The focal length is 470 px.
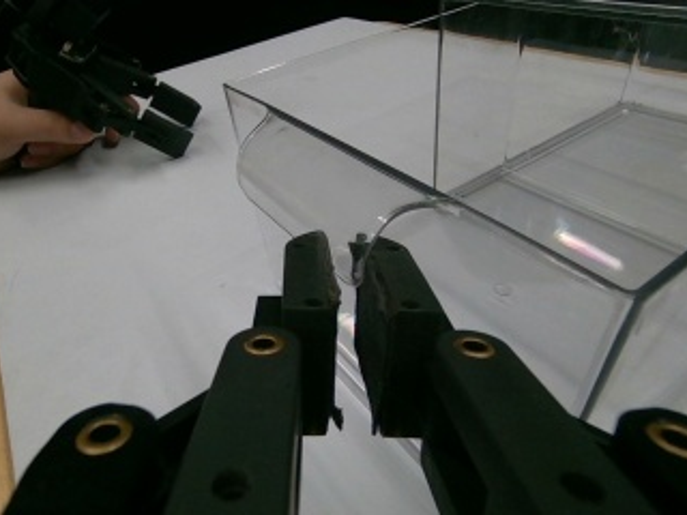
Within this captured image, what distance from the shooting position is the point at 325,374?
83mm

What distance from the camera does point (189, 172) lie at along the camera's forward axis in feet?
1.119

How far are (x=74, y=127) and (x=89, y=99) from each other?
33mm

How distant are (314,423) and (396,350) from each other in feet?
0.069

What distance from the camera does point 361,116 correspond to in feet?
0.746

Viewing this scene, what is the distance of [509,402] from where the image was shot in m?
0.062

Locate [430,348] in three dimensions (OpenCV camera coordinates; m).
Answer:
(0.015, 0.015, 0.080)

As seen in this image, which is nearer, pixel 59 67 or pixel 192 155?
pixel 59 67

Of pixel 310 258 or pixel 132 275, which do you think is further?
pixel 132 275

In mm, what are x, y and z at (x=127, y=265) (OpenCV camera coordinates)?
(-125, 4, 260)

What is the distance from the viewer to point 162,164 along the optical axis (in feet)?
1.166

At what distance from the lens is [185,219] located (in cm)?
29.1

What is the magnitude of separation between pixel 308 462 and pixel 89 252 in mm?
195

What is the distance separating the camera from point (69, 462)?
5.1 cm

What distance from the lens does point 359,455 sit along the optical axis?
0.166m

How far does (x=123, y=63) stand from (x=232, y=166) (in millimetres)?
140

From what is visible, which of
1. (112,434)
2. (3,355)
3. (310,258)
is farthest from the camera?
(3,355)
